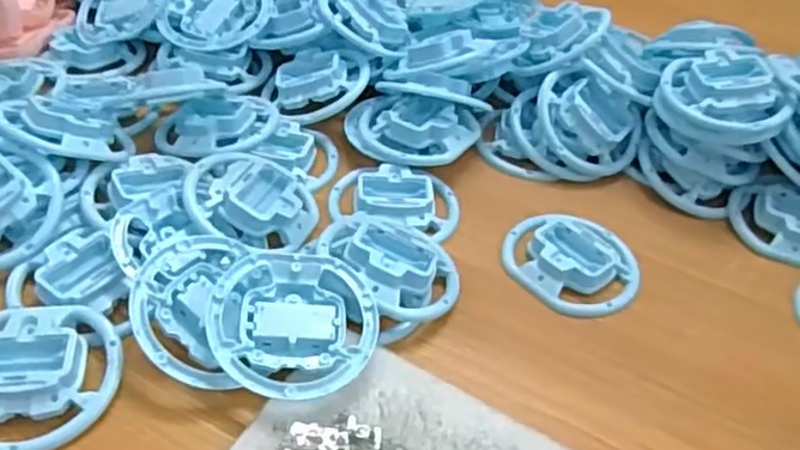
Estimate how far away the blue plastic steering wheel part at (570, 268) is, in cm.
57.6
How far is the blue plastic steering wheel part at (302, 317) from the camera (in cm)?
47.9
